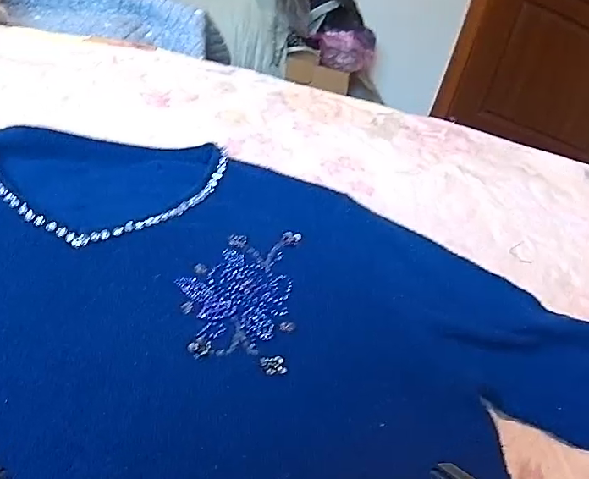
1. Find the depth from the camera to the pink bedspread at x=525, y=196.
0.600 m
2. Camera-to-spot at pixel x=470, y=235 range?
0.479 m
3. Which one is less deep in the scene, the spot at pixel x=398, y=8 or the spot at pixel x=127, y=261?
the spot at pixel x=127, y=261
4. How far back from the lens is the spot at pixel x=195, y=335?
0.290 m
